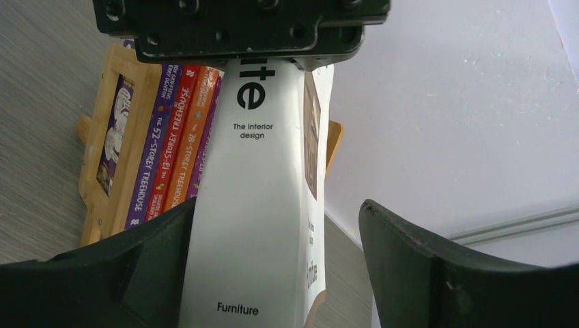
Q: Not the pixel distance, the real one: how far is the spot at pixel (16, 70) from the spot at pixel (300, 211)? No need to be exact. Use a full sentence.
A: The straight-line distance between the spot at pixel (16, 70) and the spot at pixel (300, 211) is 511 mm.
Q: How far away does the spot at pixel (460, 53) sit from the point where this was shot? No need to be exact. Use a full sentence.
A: Measured from the camera, the spot at pixel (460, 53) is 516 mm away.
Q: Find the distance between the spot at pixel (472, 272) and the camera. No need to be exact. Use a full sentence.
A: In this image, the depth of the spot at pixel (472, 272) is roughly 59 mm.
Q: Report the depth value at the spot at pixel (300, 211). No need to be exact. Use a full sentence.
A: The camera sees the spot at pixel (300, 211) at a depth of 104 mm.
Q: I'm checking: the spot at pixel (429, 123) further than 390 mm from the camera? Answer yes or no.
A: Yes.
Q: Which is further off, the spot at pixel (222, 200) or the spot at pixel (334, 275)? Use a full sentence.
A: Comparing the spot at pixel (222, 200) with the spot at pixel (334, 275), the object at greater depth is the spot at pixel (334, 275).
